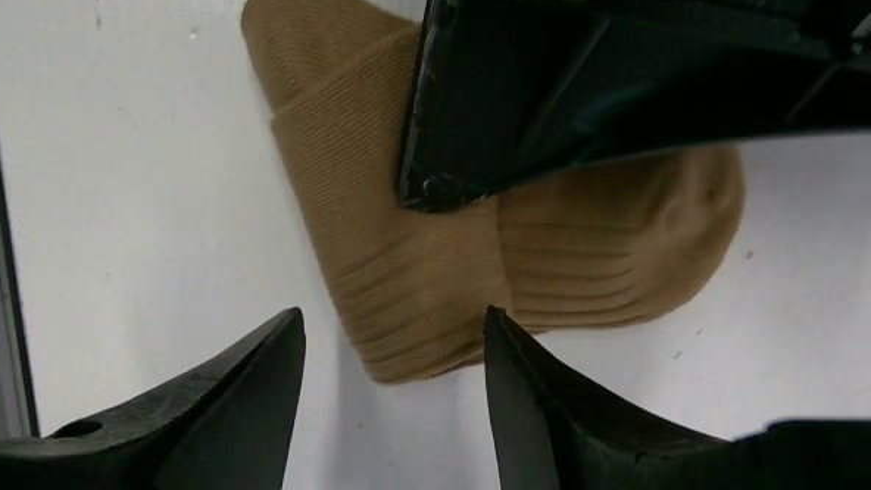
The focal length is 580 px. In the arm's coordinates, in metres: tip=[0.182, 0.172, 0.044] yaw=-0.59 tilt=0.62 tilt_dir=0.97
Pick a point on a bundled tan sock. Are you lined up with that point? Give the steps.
Bundled tan sock: pixel (598, 246)
Spot straight below the gripper: (392, 313)
Offset right in the image ~ 0.058 m
Offset up in the image ~ 0.015 m
Image right, in the arm's axes = (cos(yaw), sin(yaw)) = (cos(-0.59), sin(-0.59)) = (0.831, -0.556)
Image up, in the arm's axes = (-sin(yaw), cos(yaw)) = (0.556, 0.831)
Move = offset right * image right + offset up * image up = 0.058 * (0.831, -0.556) + 0.015 * (0.556, 0.831) = (0.057, -0.020) m
New position = tip + move = (0.182, 0.172) + (0.057, -0.020) = (0.239, 0.152) m
Distance to move = sqrt(0.057**2 + (-0.020)**2) = 0.060 m
Lined up (within 0.02 m)? 0.060 >= 0.02, so no
